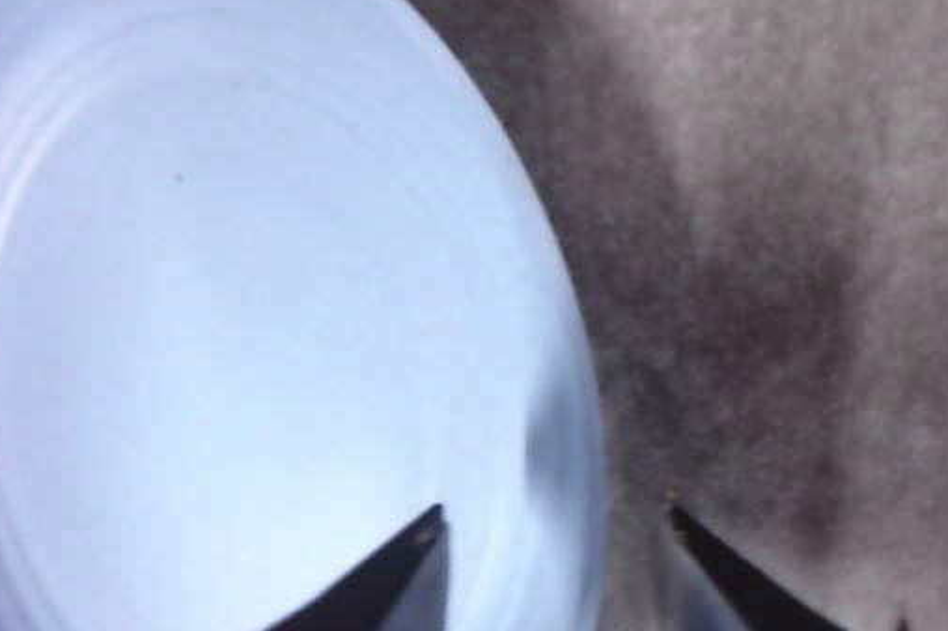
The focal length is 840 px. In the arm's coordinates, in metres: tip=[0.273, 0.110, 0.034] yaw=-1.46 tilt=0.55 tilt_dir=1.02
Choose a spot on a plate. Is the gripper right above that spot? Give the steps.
Plate: at (224, 292)
Going straight down, the gripper lands at: (597, 544)
Offset right in the picture ≈ -0.078 m
Offset up in the picture ≈ 0.041 m
Picture right, in the arm's axes = (cos(yaw), sin(yaw)) = (cos(-1.46), sin(-1.46)) = (0.111, -0.994)
Picture up, in the arm's axes = (-sin(yaw), cos(yaw)) = (0.994, 0.111)
Move = offset right × picture right + offset up × picture up = -0.078 × (0.111, -0.994) + 0.041 × (0.994, 0.111) = (0.032, 0.082) m
Target = tip + move = (0.273, 0.110) + (0.032, 0.082) = (0.305, 0.192) m
Distance to move = √(0.032² + 0.082²) = 0.088 m
Lined up (within 0.02 m)? 0.088 ≥ 0.02, so no
